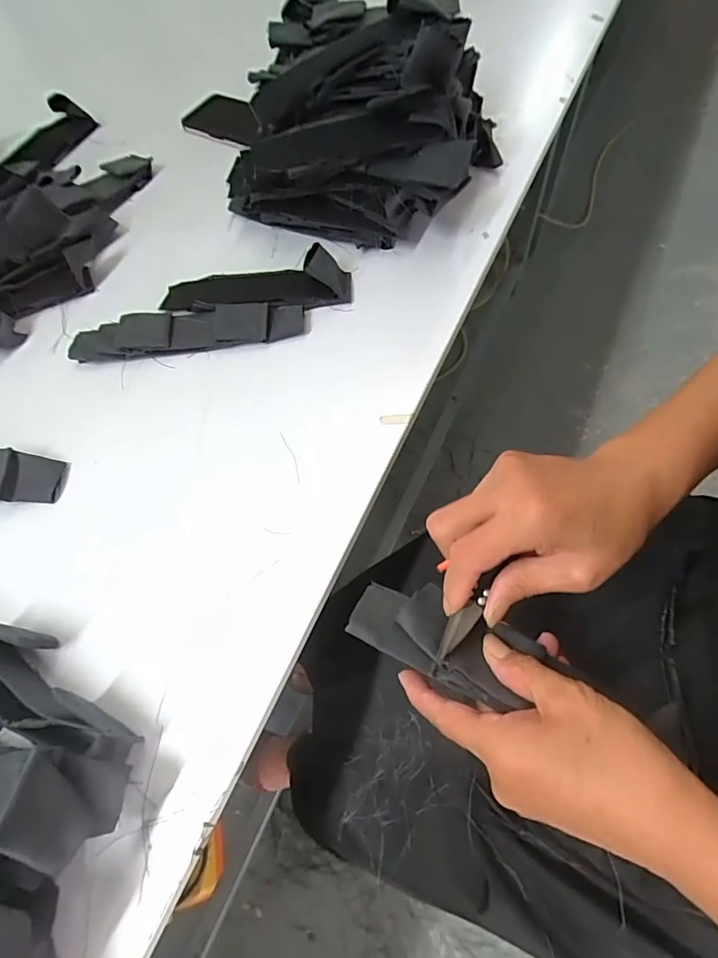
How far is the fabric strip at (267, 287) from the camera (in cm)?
49.5
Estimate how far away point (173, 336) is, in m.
0.47
